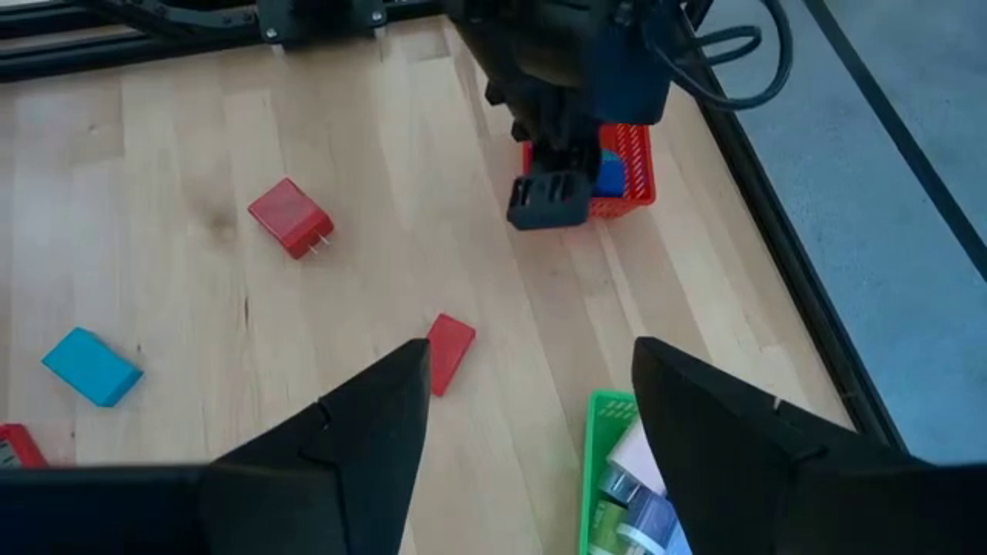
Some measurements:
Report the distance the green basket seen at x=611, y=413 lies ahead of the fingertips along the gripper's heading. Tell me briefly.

Approx. 23.2 centimeters.

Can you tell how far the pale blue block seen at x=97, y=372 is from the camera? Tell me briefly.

Roughly 38.8 centimeters.

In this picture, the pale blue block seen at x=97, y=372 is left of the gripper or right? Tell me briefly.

My answer: left.

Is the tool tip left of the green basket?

Yes

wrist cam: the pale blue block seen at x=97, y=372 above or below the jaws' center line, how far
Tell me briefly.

It's 15.3 centimeters down.

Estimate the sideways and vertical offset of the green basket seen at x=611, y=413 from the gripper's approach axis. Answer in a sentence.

It's 8.3 centimeters right and 18.4 centimeters down in the gripper's frame.

